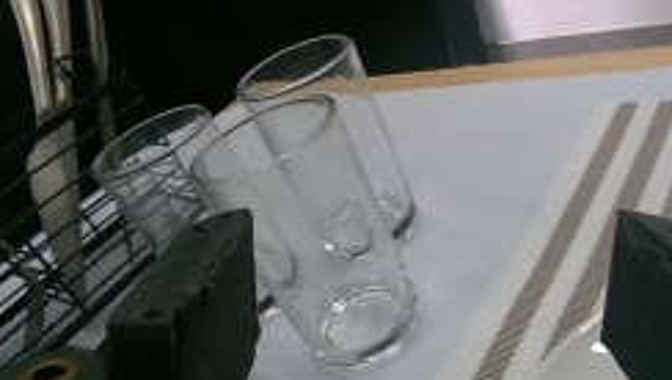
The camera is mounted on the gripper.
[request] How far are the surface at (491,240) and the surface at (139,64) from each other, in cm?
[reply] Around 123.0cm
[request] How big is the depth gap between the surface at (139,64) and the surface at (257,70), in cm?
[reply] Around 105.4cm
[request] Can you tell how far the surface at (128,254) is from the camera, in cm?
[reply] Around 38.9cm
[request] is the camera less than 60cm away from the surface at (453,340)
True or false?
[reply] True
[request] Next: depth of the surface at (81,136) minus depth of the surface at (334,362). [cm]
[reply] Around 9.7cm
